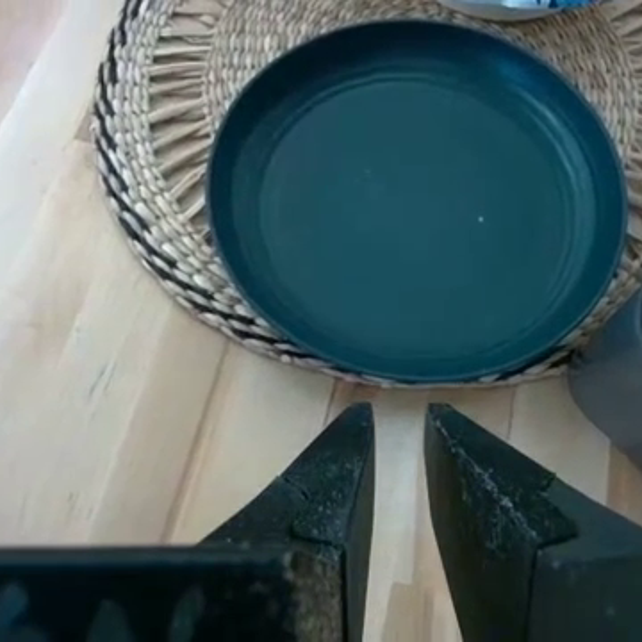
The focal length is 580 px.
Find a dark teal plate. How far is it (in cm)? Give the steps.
Location: (419, 204)
Edges: (209, 202), (625, 202)
Span in pixels = 625 - 209 = 416 px
True span ≈ 19.3 cm
Depth = focal length · true span / span in pixels = 580 · 19.3 / 416 = 26.9 cm
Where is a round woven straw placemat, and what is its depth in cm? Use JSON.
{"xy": [641, 50], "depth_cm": 34.7}
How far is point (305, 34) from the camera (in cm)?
34.6
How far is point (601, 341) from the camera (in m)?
0.244
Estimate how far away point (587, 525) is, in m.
0.062
